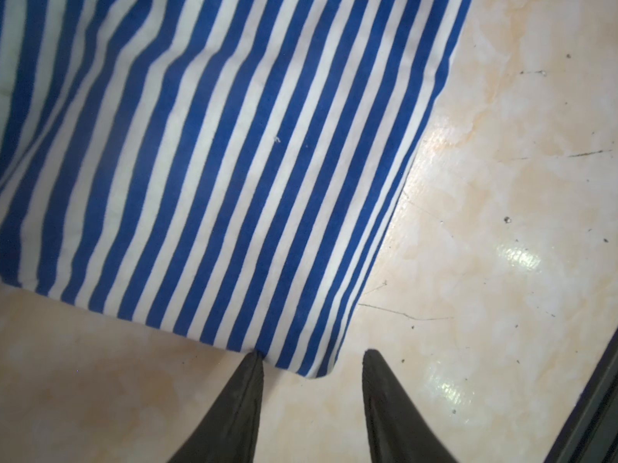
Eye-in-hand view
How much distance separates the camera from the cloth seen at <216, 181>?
I'd estimate 96mm.
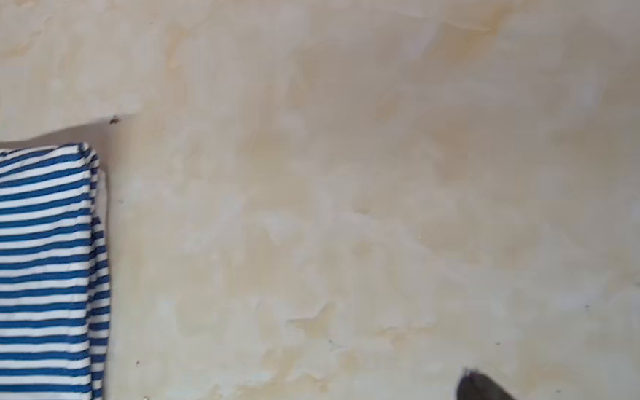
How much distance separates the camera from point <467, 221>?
I'd estimate 276mm.
